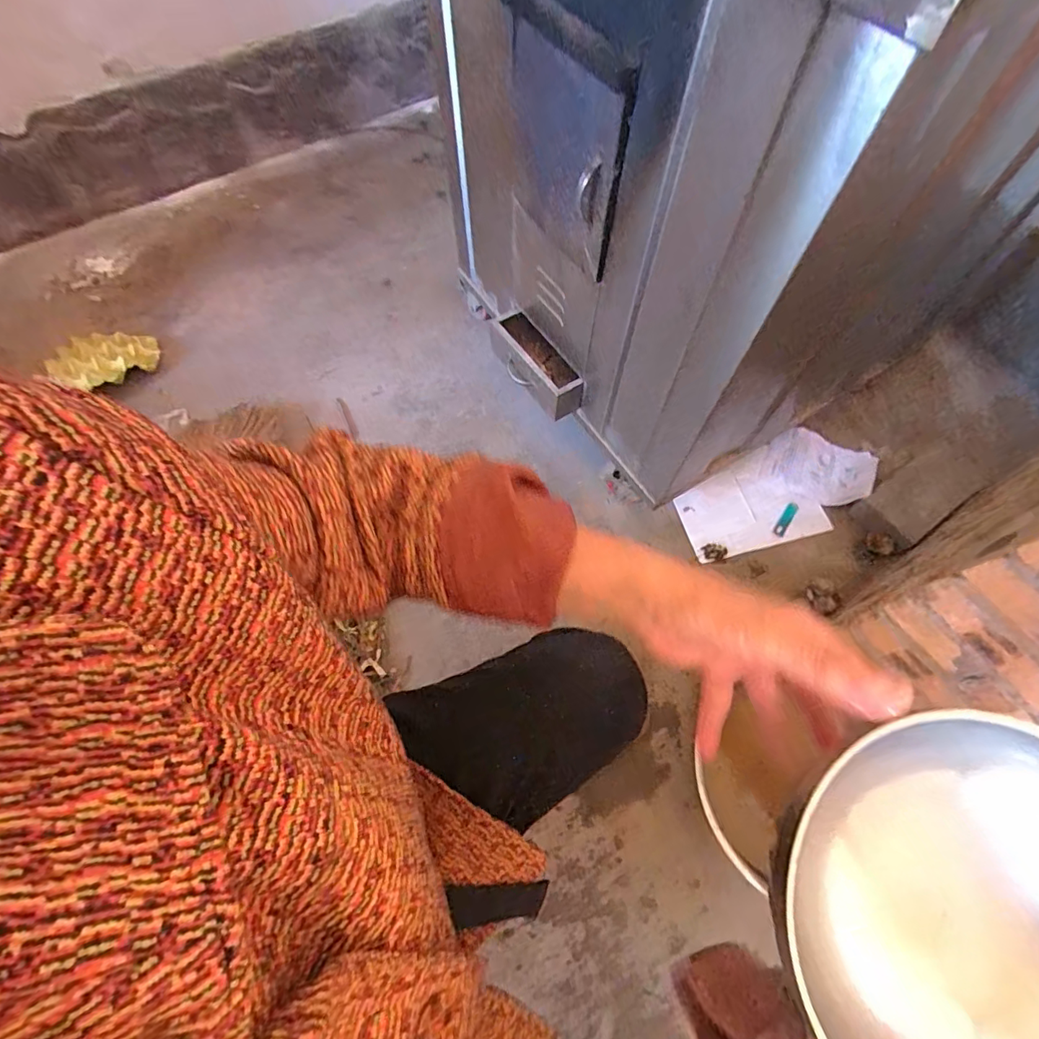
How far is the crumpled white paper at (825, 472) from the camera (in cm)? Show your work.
Opposite edges: (773, 451), (874, 487)
Real span ~ 21.4 cm
Span in the image = sqrt((874 - 773)**2 + (487 - 451)**2) = 107 px
Focal length ~ 500 px
Depth = focal length * real span / span in the image = 500 * 21.4 / 107 = 100.0 cm
